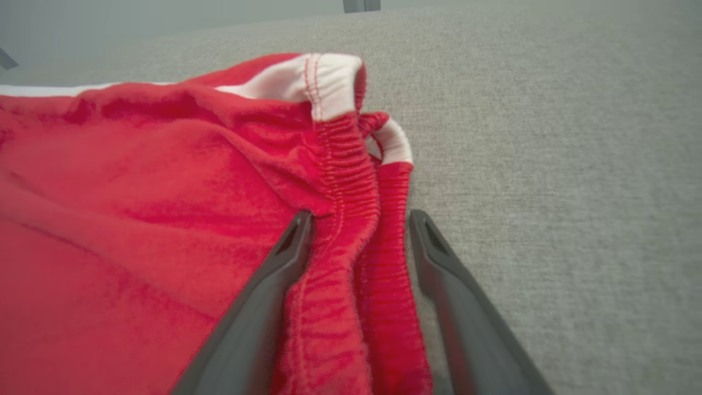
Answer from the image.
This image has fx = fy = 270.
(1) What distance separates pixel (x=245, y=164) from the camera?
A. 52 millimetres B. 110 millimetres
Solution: B
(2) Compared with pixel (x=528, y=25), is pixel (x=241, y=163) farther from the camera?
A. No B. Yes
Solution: A
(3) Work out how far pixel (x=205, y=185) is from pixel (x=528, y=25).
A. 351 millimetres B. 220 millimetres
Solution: B
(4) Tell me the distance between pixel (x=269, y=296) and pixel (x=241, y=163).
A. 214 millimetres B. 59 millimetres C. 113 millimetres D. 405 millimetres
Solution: B
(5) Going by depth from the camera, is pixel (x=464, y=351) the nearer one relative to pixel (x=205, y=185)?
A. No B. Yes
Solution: B
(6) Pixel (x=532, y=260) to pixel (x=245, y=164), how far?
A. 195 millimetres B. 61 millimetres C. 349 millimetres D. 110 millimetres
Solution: D
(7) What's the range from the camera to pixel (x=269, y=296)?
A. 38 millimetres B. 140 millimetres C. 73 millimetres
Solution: C
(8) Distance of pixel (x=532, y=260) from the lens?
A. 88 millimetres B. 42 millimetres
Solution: A
